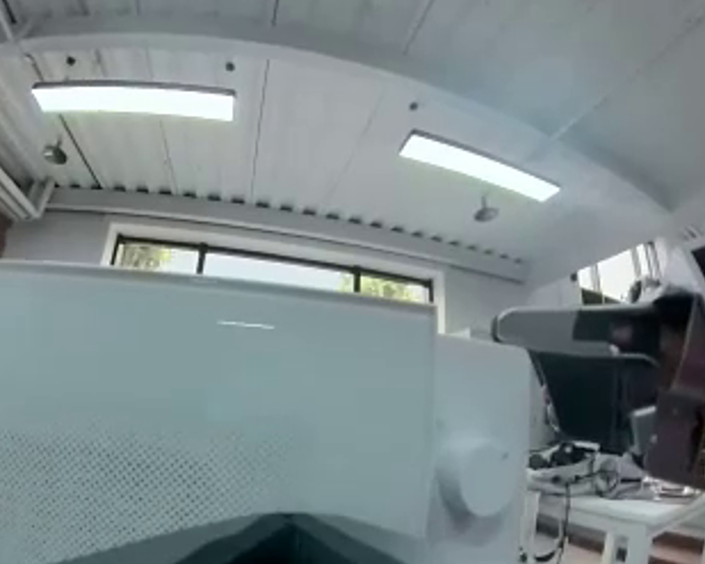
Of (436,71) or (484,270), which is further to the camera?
(484,270)

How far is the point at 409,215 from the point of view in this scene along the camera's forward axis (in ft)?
11.341

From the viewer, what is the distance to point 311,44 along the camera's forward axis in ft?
5.433

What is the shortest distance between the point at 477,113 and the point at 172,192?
261.0 cm

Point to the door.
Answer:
(99, 407)

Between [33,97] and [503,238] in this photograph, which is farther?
[503,238]

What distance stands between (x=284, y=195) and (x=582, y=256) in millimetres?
3213

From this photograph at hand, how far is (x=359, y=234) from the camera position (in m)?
3.560

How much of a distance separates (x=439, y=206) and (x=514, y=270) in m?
1.588

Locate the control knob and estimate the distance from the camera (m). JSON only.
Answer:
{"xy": [477, 480], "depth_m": 0.143}

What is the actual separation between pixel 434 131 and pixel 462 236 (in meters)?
1.596

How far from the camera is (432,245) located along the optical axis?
151.60 inches

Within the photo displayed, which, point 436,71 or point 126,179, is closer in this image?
point 436,71

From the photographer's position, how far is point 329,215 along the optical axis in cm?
348.0

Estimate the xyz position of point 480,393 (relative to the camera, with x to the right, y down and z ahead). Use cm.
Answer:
(6.8, 5.6, 17.2)

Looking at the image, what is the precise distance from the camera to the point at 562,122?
2.203 metres

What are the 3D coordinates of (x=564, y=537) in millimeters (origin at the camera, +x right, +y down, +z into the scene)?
(708, 747, 841)

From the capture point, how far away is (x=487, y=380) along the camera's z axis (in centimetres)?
17.6

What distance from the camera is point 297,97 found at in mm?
2129
